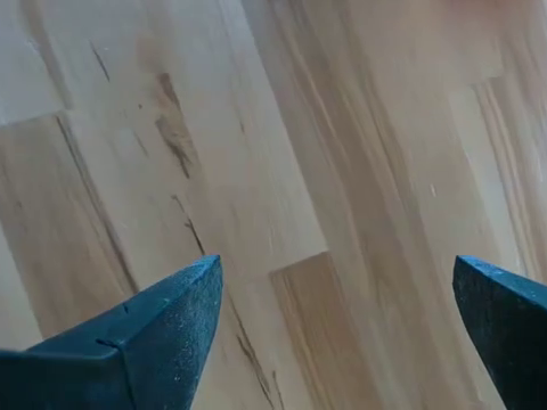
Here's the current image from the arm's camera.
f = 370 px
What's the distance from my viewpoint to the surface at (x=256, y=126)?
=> 18.1 centimeters.
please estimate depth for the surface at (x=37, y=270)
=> 16.9 centimeters.
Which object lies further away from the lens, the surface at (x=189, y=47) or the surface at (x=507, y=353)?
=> The surface at (x=189, y=47).
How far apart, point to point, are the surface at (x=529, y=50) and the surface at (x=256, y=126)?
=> 16.1 centimeters.
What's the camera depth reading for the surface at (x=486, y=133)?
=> 19.1 centimeters.
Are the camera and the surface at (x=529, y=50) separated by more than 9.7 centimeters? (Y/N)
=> Y.
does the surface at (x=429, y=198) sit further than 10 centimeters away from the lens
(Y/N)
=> Y.
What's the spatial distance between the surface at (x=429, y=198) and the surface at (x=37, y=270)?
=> 18.7 centimeters.
